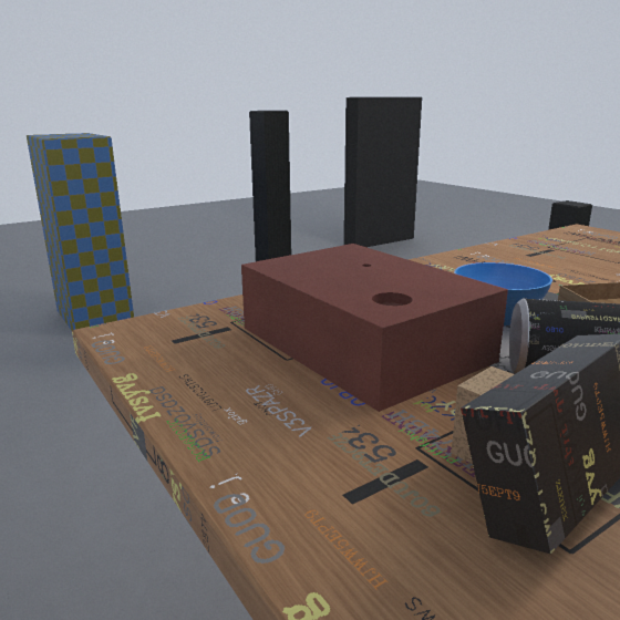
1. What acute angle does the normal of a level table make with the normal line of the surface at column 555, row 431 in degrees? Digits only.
70
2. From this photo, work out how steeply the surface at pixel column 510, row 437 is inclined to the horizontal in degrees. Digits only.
90
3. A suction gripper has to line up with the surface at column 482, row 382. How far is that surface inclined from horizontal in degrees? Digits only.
0
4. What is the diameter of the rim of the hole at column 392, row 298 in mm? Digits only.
33
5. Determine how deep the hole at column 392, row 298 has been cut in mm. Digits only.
9
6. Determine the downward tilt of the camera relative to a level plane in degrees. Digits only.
21
